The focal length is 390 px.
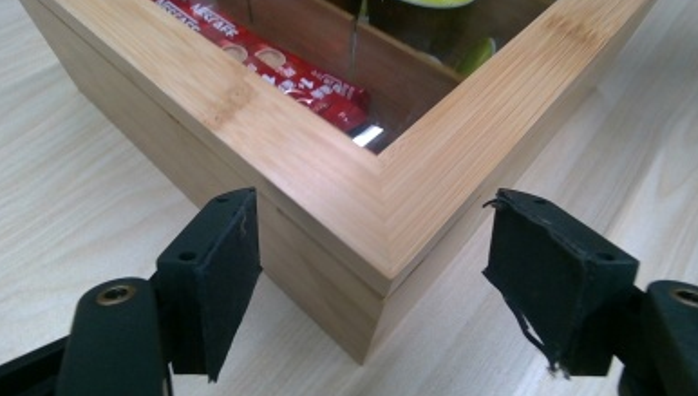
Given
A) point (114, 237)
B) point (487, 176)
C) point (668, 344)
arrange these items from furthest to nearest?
point (114, 237) > point (487, 176) > point (668, 344)

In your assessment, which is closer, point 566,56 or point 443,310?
point 566,56

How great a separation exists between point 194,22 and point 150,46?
0.064m

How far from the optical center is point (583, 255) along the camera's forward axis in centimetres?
6.8

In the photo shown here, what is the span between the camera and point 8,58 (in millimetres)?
248

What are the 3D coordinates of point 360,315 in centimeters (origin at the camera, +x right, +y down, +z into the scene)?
(0.3, 3.4, 11.3)

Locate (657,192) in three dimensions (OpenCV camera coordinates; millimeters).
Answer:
(162, -3, 206)

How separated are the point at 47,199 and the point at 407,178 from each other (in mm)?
188

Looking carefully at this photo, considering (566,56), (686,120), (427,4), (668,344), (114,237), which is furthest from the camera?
(686,120)

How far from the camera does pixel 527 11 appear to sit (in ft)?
0.565

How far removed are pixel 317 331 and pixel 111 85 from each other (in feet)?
0.433

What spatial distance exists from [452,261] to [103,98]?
0.609 feet

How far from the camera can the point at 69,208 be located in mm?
188

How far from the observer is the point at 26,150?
0.677 feet

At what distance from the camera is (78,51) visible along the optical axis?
0.165 m

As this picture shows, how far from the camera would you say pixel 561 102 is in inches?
5.30

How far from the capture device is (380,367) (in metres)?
0.153

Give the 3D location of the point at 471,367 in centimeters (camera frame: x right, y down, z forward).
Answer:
(4.8, 6.7, 15.5)

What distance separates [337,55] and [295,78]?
0.021 meters

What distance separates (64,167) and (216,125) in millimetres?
149

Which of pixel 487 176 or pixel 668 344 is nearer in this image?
pixel 668 344

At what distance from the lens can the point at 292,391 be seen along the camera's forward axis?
0.147m

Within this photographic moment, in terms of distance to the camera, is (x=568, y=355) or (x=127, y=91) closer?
(x=568, y=355)
